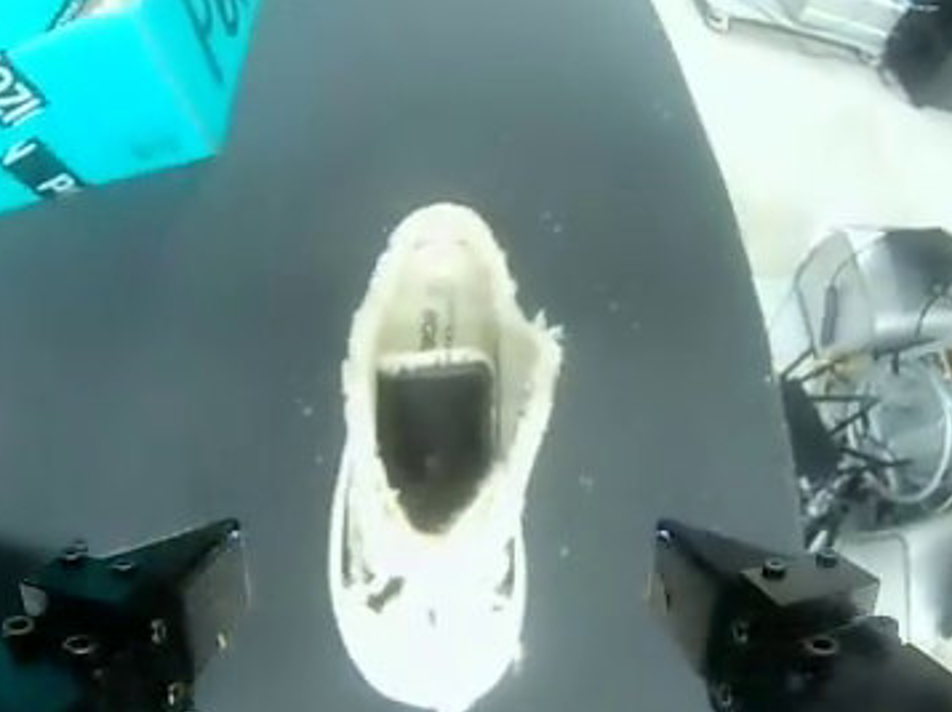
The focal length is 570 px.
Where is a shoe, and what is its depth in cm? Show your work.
Location: (436, 452)
Edges: (346, 448), (528, 473)
Size in pixels = √((528 − 346)² + (473 − 448)²) = 184 px
True size ≈ 7.3 cm
Distance = focal length × true size ÷ size in pixels = 570 × 7.3 ÷ 184 = 22.6 cm
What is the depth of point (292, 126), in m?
0.41
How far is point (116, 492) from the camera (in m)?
0.31
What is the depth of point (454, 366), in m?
0.25
